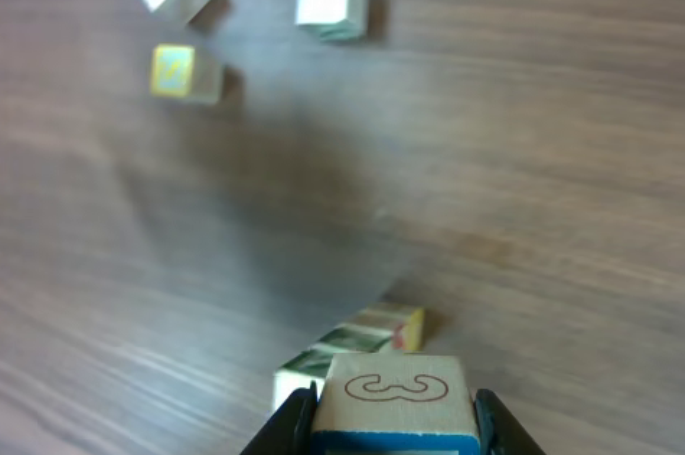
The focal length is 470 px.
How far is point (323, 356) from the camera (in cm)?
20.4
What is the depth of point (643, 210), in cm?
25.1
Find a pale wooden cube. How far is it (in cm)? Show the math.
Location: (394, 439)
Edge pixels: (313, 427), (476, 427)
Apparent size = 476 - 313 = 163 px
True size ~ 2.8 cm
Distance = focal length * true size / apparent size = 470 * 2.8 / 163 = 8.1 cm
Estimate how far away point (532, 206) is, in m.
0.267
